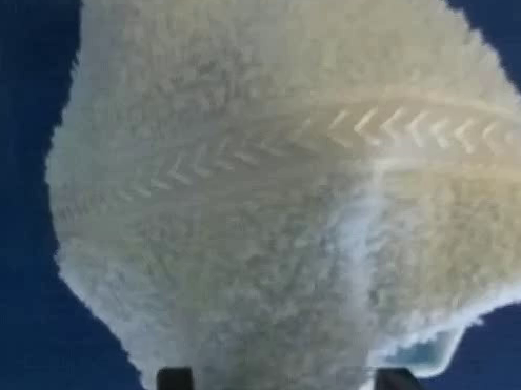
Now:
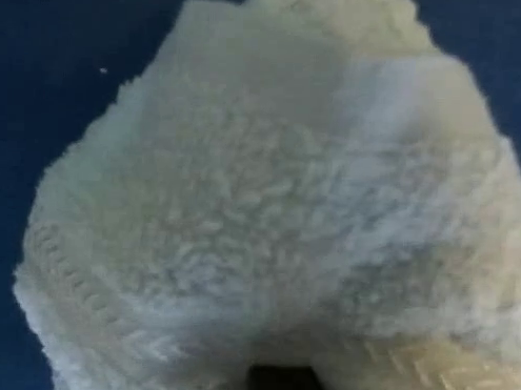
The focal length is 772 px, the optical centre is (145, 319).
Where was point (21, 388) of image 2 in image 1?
out of view
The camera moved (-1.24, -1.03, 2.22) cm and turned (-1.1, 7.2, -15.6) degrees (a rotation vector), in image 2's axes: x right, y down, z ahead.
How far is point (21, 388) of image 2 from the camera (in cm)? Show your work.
Same point in image 1: out of view, so can't triangulate
Estimated depth ~ 29.3 cm
